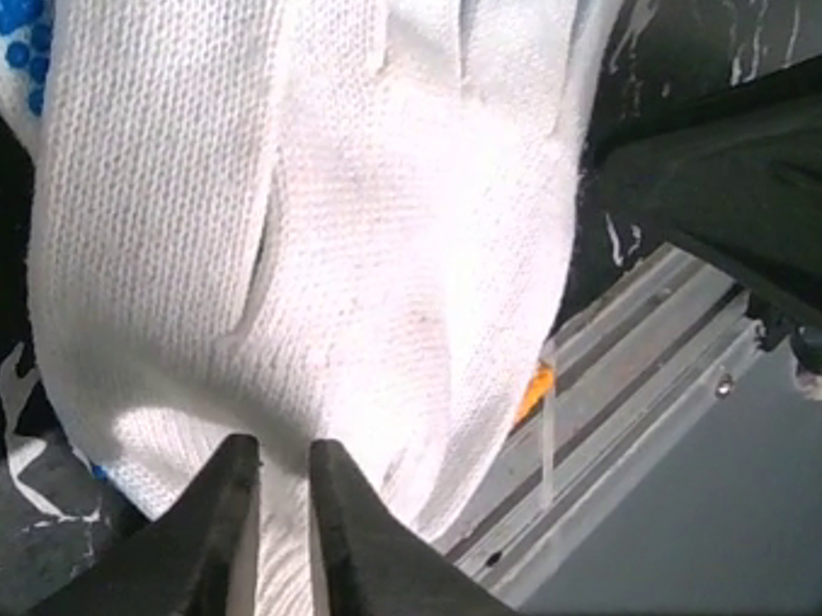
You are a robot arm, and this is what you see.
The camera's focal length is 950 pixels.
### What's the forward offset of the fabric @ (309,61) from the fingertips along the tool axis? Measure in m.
0.038 m

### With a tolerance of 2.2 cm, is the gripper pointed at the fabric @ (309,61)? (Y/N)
N

